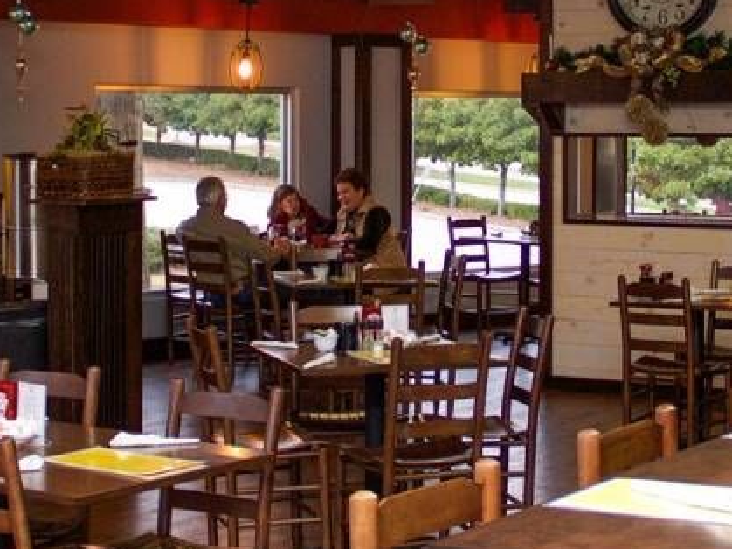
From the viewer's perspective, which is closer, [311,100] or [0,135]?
[0,135]

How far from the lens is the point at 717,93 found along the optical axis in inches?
440

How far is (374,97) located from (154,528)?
8.25m

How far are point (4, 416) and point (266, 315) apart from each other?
597 centimetres

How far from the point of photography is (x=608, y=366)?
471 inches

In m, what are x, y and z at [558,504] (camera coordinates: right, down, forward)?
(0.31, 0.37, 3.31)

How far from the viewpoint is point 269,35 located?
15266 millimetres

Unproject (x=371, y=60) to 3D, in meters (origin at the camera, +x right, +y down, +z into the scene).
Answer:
(0.04, -1.67, 15.92)

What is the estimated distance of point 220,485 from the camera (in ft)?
30.8

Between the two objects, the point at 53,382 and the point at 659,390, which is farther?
the point at 659,390

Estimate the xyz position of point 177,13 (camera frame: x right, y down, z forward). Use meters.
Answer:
(-1.33, -1.84, 14.41)

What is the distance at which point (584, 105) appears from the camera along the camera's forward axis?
11679 mm

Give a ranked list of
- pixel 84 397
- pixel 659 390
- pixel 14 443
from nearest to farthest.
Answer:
1. pixel 14 443
2. pixel 84 397
3. pixel 659 390

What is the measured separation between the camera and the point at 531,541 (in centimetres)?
302

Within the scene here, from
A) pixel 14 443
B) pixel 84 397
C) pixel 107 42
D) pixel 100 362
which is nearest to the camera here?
pixel 14 443

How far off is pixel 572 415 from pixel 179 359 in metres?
4.31

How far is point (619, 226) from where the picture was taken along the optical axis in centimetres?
1198

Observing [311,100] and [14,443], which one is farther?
[311,100]

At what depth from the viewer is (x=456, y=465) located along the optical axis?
7.11 m

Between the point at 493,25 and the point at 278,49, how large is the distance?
2560mm

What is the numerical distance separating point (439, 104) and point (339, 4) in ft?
6.66

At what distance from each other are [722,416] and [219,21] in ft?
18.0

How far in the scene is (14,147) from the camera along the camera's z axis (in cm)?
1315
